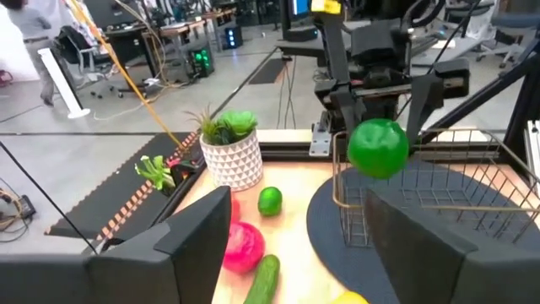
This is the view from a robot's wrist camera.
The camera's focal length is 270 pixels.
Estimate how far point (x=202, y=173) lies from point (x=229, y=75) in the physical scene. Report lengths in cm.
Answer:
They're about 439.5 centimetres apart.
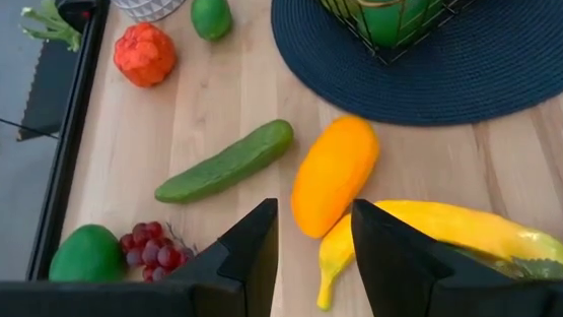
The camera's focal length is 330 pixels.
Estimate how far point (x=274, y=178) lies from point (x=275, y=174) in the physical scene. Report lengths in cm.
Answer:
They're about 0.4 centimetres apart.
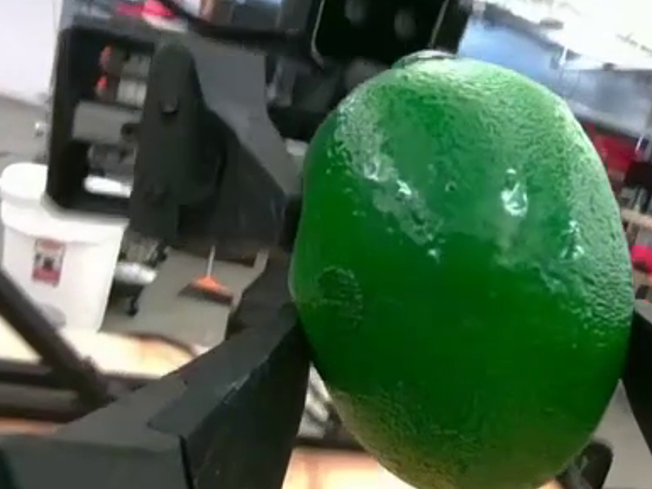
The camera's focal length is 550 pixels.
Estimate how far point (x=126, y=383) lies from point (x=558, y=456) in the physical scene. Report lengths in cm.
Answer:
They're about 56.8 centimetres apart.
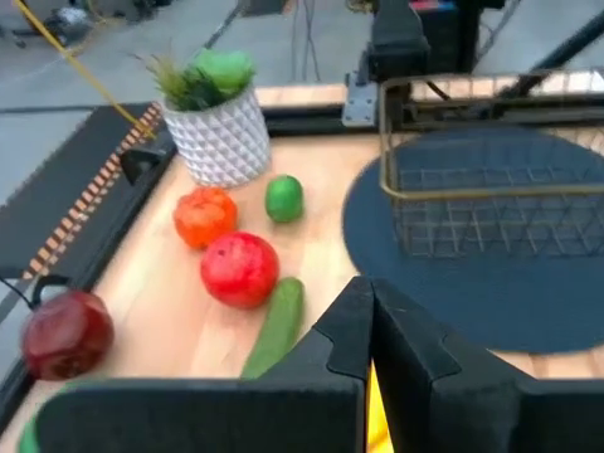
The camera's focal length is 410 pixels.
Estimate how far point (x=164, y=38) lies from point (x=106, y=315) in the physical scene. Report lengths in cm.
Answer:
They're about 394.7 centimetres apart.
